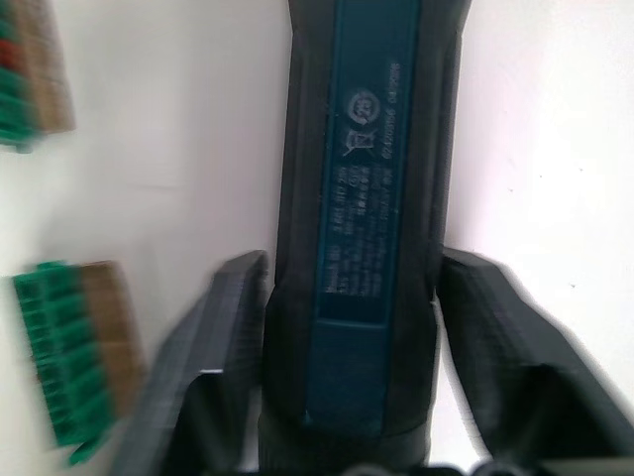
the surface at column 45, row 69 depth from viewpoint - 100 millimeters
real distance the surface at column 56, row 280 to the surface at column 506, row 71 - 123 millimeters
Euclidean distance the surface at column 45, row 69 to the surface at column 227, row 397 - 97 millimeters
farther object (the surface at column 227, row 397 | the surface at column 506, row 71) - The surface at column 506, row 71
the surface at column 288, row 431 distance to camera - 80 millimeters
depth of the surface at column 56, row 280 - 95 millimeters
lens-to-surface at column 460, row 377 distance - 81 millimeters
